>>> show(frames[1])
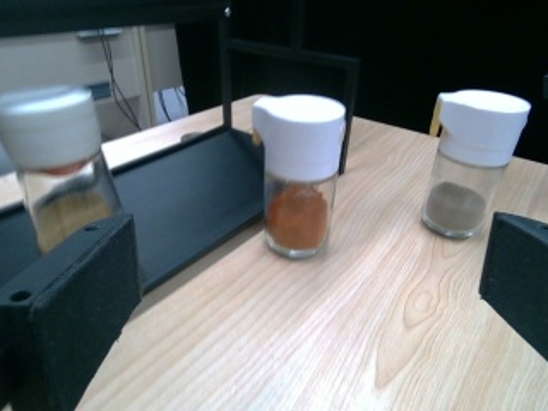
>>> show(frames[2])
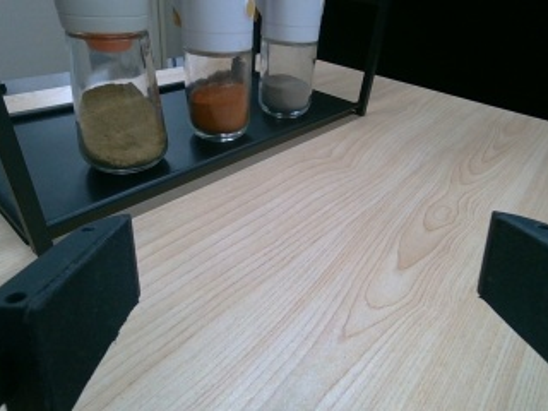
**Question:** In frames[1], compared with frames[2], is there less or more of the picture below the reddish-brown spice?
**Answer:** Less.

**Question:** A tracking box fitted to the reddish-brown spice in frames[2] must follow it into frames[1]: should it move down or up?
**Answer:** Down.

